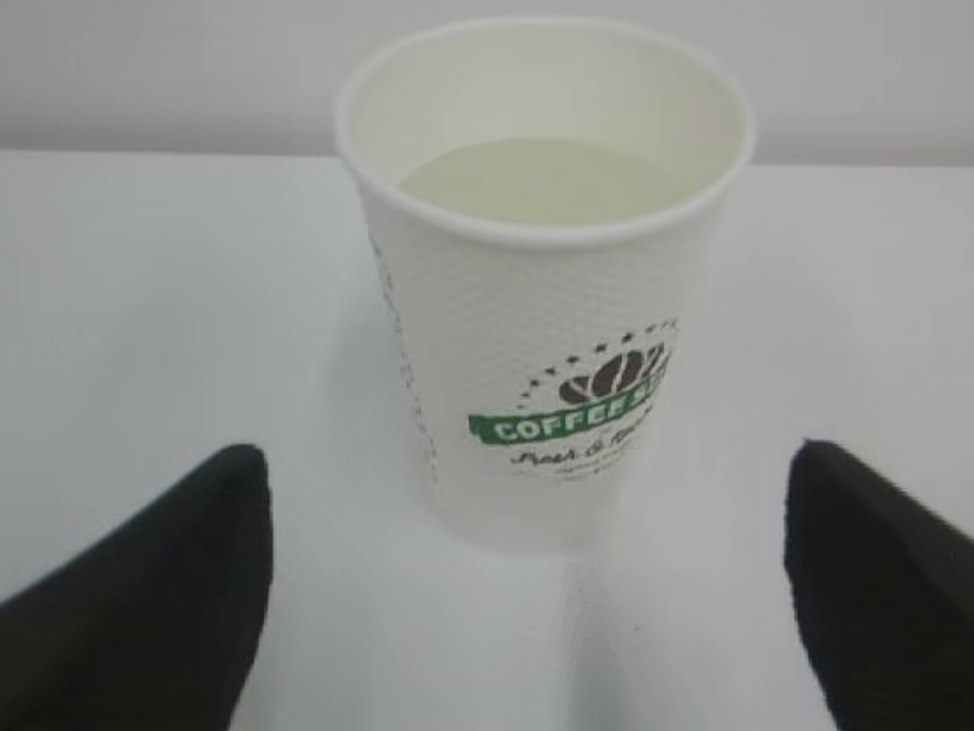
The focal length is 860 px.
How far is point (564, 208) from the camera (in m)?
0.202
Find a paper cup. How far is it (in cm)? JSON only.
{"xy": [538, 330], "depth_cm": 16.3}
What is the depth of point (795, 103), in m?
0.402
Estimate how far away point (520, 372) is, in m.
0.174
